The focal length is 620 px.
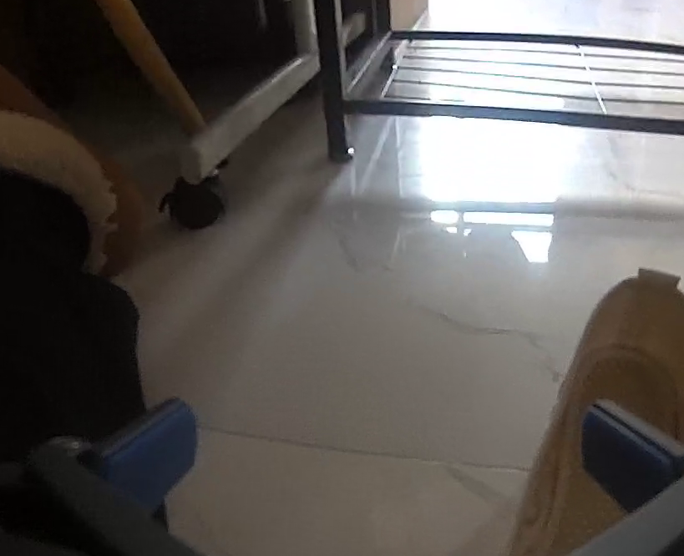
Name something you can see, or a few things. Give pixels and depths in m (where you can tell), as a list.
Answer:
- embroidered cloth shoe (627, 402)
- fleece-lined brown slipper (30, 159): 0.402 m
- marble floor (381, 260): 0.458 m
- black shoe rack (590, 68): 0.806 m

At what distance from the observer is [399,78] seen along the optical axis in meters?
0.799

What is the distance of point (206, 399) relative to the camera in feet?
1.167

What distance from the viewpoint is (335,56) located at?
0.546m

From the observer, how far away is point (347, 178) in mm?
571

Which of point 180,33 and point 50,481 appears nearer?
point 50,481

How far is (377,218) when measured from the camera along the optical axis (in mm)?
509

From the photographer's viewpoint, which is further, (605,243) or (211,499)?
(605,243)

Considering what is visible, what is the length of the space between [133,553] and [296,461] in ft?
0.836

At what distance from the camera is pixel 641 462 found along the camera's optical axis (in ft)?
0.347

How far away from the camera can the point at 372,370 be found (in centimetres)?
36.5

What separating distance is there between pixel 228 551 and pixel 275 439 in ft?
0.237

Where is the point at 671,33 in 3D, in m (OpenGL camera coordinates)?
(0.663, 0.497, -1.065)

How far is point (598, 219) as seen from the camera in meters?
0.478

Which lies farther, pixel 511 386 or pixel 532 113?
pixel 532 113

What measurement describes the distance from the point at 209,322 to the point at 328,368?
0.319 feet

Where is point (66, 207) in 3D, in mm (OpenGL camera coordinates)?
(-207, 51, -433)

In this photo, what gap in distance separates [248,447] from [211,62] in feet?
1.873
